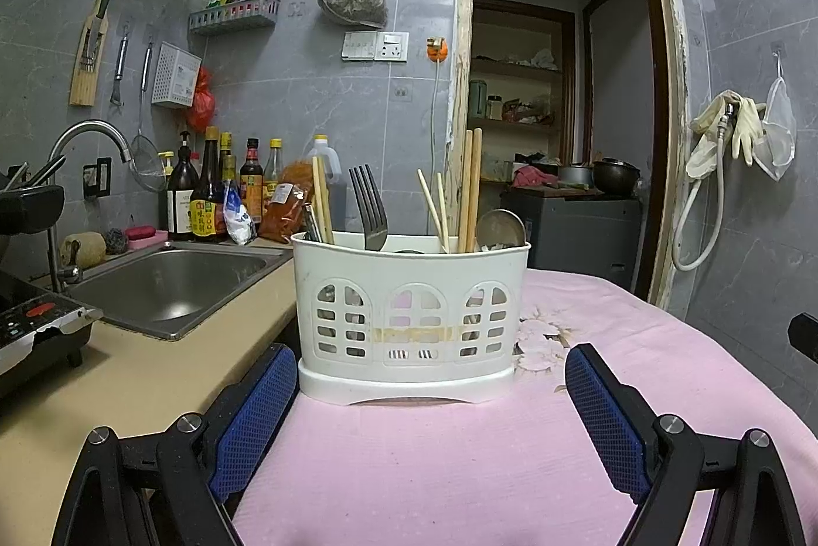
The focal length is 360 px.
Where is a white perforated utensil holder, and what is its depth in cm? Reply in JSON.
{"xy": [387, 325], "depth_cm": 25.2}
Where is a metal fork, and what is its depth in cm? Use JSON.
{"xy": [364, 187], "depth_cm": 23.8}
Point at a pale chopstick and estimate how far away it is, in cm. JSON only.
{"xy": [446, 237], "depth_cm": 31.5}
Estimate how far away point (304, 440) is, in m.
0.212
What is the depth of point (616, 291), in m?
0.589
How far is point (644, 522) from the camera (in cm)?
4.1
